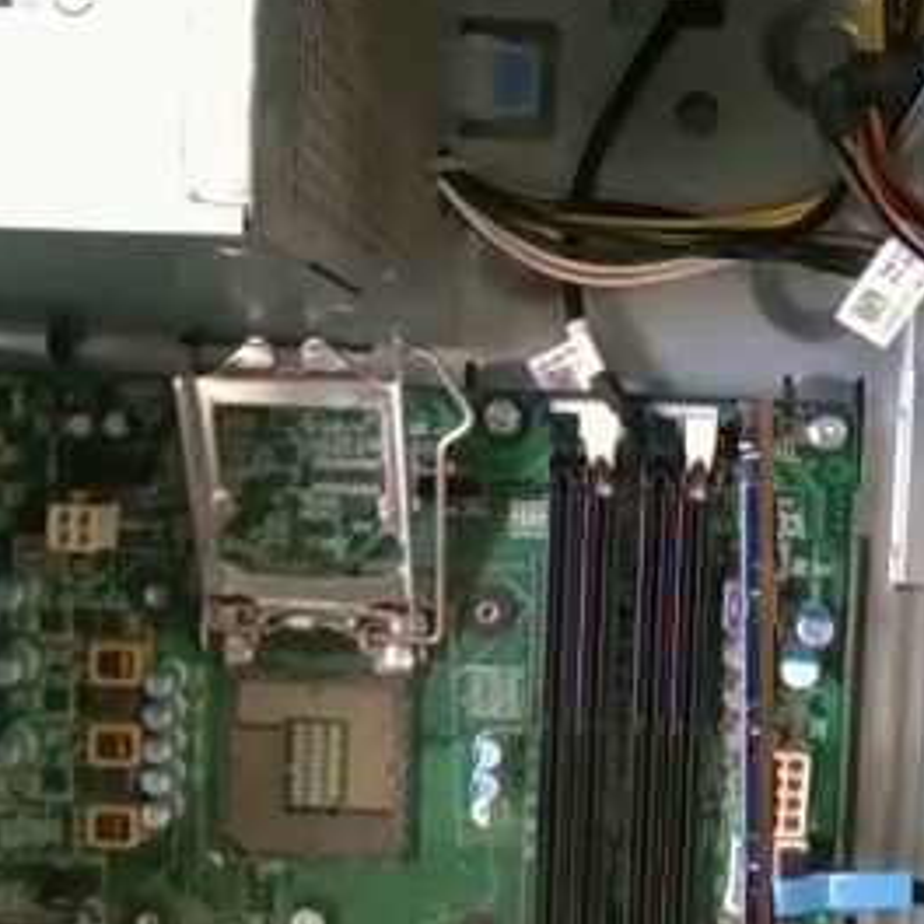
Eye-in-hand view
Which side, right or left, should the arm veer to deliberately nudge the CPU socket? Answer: Left.
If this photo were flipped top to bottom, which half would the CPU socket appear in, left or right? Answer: Left.
